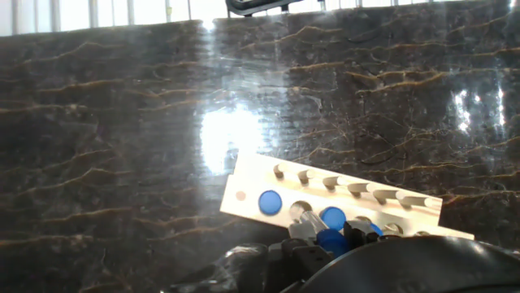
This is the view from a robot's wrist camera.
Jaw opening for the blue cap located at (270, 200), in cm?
1.9cm.
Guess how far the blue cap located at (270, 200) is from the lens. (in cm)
31.4cm.
